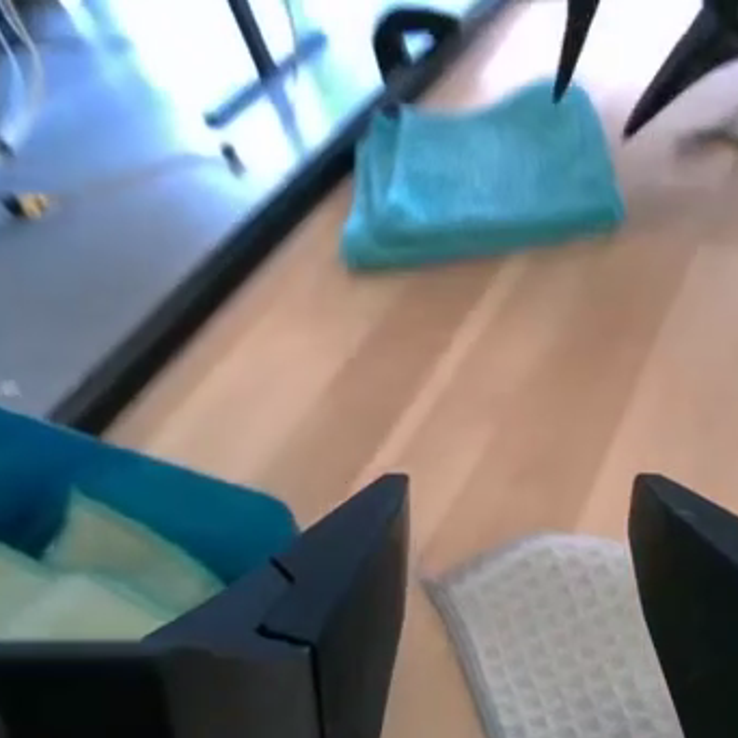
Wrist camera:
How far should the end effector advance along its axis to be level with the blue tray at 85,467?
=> 0.146 m.
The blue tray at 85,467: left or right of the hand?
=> Left.
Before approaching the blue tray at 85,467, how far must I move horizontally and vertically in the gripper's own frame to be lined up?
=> 0.155 m to the left / 0.062 m down.
